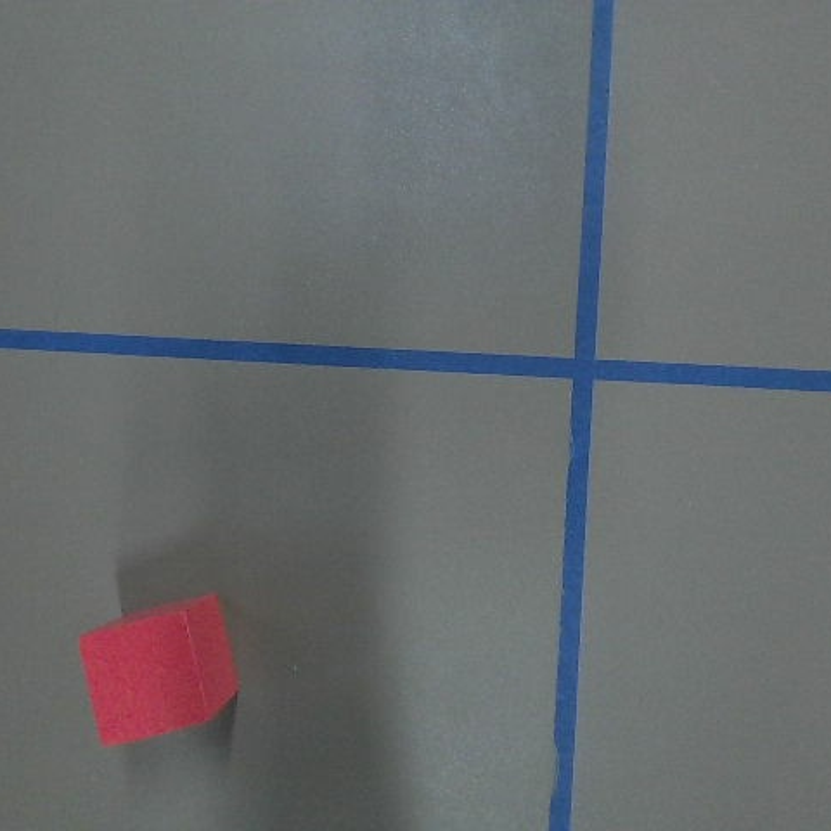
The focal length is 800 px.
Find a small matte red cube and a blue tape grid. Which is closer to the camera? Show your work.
Small matte red cube: at (160, 665), depth ≈ 34.8 cm
Blue tape grid: at (586, 367), depth ≈ 39.5 cm
Comparison: 34.8 < 39.5
Answer: small matte red cube
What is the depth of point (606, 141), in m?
0.399
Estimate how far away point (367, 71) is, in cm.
40.7
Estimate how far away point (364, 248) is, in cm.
40.4
